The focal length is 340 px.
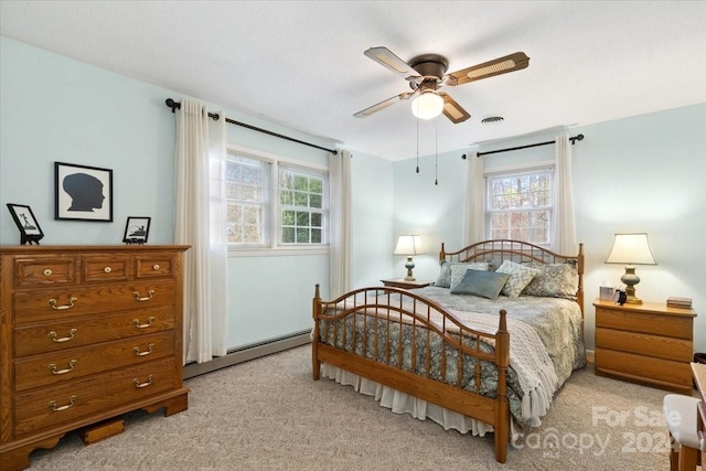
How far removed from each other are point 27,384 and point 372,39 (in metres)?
2.96

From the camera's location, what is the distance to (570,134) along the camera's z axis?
13.1 feet

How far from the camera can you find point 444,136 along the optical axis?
4359 mm

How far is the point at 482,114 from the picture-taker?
359cm

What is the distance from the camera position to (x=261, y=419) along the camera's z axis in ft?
8.14

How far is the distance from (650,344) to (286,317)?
3.64 m

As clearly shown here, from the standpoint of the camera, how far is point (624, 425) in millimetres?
2410

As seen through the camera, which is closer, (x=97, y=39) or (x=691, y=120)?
(x=97, y=39)

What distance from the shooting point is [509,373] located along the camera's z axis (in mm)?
2059

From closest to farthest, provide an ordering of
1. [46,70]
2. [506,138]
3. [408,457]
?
[408,457] → [46,70] → [506,138]

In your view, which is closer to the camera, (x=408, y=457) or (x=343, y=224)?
(x=408, y=457)

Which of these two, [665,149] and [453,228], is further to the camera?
[453,228]

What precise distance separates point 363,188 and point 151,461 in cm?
407

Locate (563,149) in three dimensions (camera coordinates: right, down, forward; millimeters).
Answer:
(2405, -985, 3912)

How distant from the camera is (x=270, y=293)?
402 cm

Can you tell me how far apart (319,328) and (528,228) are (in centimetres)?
296

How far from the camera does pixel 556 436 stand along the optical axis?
227 centimetres

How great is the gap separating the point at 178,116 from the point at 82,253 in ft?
5.16

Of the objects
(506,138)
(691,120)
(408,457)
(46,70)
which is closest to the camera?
(408,457)

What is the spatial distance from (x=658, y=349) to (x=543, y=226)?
1711 millimetres

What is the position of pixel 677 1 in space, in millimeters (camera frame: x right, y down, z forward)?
(1774, -1277, 1867)

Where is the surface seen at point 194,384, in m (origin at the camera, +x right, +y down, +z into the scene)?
(-1.43, 1.34, 3.08)

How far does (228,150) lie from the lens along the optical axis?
3.64 meters
